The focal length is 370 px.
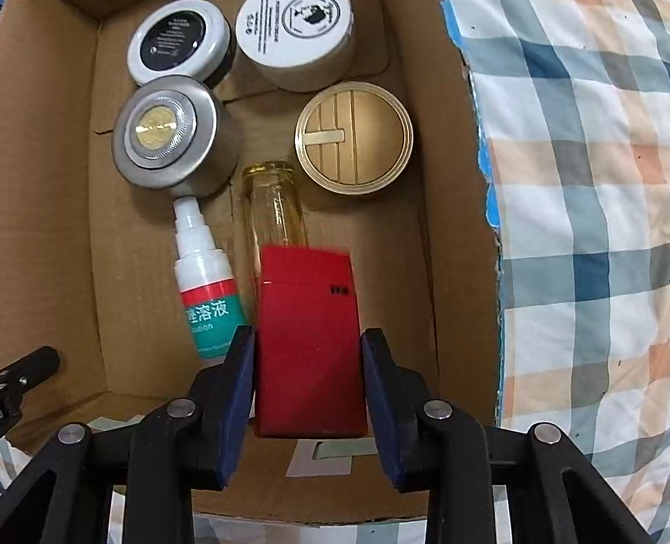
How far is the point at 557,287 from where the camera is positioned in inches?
8.10

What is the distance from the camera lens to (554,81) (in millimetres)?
196

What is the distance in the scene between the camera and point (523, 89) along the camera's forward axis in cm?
20.0

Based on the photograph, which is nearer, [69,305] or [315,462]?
[315,462]

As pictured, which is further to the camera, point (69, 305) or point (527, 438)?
point (69, 305)

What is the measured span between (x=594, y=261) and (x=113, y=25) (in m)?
0.42

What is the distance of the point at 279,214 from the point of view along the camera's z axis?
0.647ft

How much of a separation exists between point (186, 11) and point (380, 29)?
0.436 ft

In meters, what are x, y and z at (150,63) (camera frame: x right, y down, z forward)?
(-0.121, -0.137, 0.196)

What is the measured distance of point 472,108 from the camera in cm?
10.0

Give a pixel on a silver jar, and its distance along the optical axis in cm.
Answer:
(167, 135), 17.5 cm

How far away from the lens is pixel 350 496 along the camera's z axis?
133mm

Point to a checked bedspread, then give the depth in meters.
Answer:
(612,170), 0.195 meters

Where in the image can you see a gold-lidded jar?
[354, 146]

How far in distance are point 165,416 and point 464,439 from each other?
6.3 cm

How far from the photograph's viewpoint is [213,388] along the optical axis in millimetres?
85

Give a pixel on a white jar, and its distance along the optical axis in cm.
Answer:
(293, 25), 17.3 cm

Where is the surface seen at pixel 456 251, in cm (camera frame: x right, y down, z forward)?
(5.0, -0.8, 14.8)

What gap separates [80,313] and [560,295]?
0.33m

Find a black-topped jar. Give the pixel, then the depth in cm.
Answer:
(180, 40), 19.4 cm

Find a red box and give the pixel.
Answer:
[309,339]

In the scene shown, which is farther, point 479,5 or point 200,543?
point 200,543

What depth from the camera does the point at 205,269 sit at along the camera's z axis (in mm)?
198
